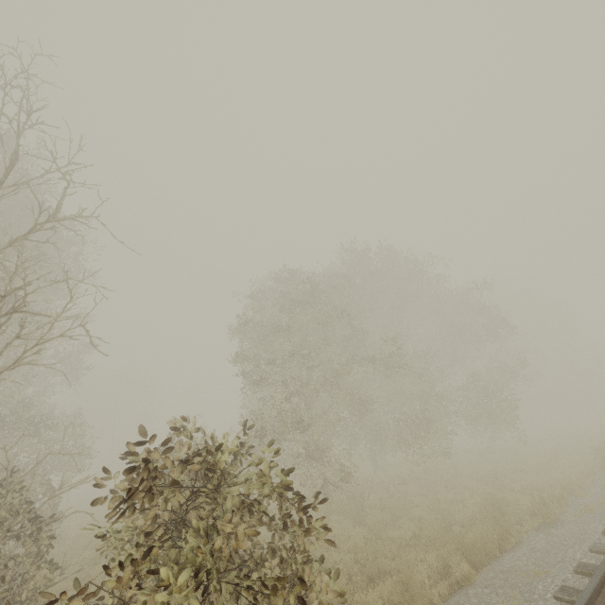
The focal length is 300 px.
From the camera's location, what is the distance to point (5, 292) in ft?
14.3

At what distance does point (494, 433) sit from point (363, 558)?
694 inches

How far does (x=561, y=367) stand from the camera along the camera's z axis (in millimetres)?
32969

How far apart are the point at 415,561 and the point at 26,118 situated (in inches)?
503

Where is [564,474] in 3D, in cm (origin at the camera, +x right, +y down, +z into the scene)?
(1078, 705, 1243)

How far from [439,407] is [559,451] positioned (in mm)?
7570

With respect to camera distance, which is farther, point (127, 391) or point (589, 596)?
point (127, 391)

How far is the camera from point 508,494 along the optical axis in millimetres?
9797

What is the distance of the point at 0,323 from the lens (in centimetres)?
444

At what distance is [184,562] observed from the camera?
396 cm

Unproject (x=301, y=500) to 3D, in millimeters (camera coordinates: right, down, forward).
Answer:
(-19, 2685, 4102)

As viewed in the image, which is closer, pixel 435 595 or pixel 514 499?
pixel 435 595

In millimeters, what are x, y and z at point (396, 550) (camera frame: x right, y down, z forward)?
(2348, 6194, 7551)

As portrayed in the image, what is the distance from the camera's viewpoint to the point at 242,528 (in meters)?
3.47

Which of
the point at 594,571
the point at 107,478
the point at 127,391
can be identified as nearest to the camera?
the point at 107,478

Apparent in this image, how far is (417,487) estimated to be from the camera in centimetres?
1334

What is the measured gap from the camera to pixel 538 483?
34.8ft

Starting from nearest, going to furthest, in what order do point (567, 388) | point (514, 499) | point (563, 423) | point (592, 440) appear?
point (514, 499)
point (592, 440)
point (563, 423)
point (567, 388)

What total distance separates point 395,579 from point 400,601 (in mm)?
693

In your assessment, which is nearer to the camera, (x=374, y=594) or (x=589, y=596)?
(x=589, y=596)

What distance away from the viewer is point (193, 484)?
449 centimetres

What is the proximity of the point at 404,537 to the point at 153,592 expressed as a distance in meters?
7.98

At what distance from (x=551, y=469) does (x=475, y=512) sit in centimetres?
682
